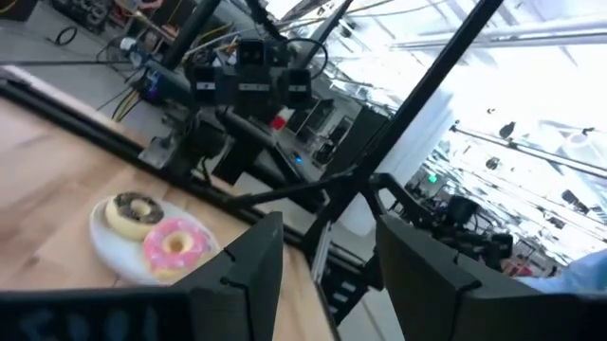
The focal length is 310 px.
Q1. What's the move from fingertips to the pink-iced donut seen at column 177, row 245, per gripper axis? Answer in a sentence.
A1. The move is 0.210 metres to the left, 0.209 metres down and 0.309 metres forward.

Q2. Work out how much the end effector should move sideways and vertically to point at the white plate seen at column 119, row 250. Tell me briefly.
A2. Roughly 0.271 metres to the left and 0.187 metres down.

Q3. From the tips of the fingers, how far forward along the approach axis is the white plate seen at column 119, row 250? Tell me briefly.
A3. 0.263 metres from the fingertips.

